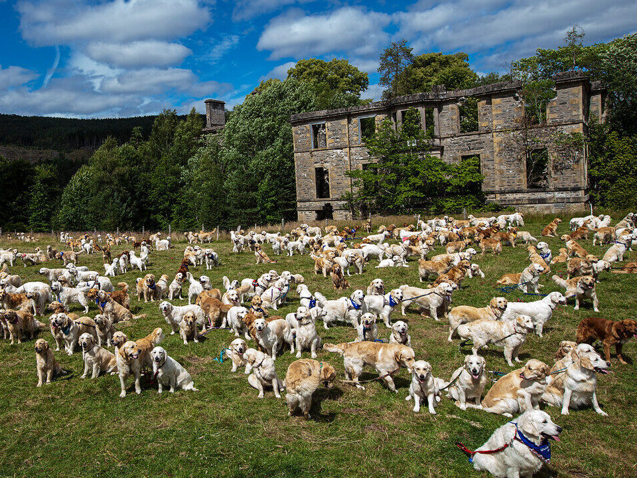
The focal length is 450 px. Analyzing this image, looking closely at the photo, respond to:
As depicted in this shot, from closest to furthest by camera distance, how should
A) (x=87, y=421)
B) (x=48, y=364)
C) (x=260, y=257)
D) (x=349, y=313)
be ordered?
(x=87, y=421)
(x=48, y=364)
(x=349, y=313)
(x=260, y=257)

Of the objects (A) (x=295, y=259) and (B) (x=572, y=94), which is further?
(B) (x=572, y=94)

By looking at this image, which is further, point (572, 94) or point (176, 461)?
point (572, 94)

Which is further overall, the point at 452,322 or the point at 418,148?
the point at 418,148

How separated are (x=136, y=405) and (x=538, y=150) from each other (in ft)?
111

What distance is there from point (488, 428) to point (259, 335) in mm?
4570

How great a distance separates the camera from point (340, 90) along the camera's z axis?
59.2m

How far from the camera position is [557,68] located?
4648cm

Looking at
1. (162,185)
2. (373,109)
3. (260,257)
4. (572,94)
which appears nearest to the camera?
(260,257)

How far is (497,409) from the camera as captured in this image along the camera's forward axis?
7040 millimetres

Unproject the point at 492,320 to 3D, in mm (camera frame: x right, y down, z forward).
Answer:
(3648, 1708, 9531)

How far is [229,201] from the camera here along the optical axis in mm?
43669

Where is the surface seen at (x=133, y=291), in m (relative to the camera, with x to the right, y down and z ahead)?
(-6.83, 1.94, 16.80)

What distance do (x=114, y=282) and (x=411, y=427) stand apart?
14.7m

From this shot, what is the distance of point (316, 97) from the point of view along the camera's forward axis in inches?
2102

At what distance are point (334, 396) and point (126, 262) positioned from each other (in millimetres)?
15536

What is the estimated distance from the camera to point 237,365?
935 centimetres

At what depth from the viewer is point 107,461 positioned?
20.7 ft

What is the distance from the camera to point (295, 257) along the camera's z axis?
22.7 meters

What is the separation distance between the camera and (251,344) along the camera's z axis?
1044 cm

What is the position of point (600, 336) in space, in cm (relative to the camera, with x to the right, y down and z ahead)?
(539, 185, 863)

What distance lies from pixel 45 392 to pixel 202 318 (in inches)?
148

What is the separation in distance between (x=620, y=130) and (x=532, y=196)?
12.7 meters
